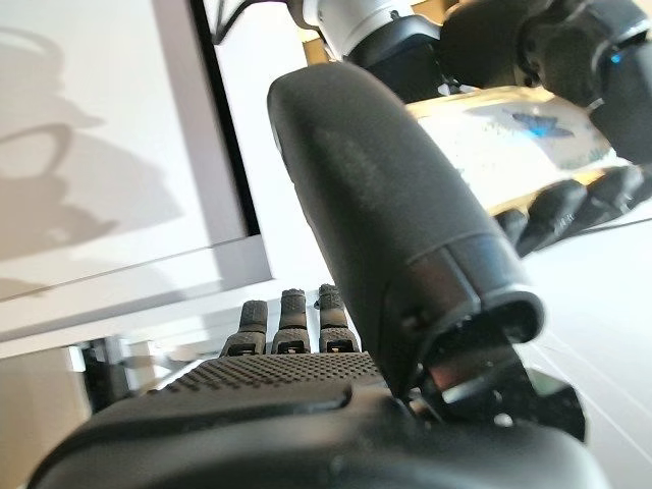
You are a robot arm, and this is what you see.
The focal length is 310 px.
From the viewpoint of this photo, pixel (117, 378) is 0.433 m away.
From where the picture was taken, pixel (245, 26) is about 0.325 m away.
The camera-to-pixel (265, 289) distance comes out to 0.335 m.
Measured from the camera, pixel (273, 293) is 0.331 m away.
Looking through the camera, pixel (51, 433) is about 0.459 m away.
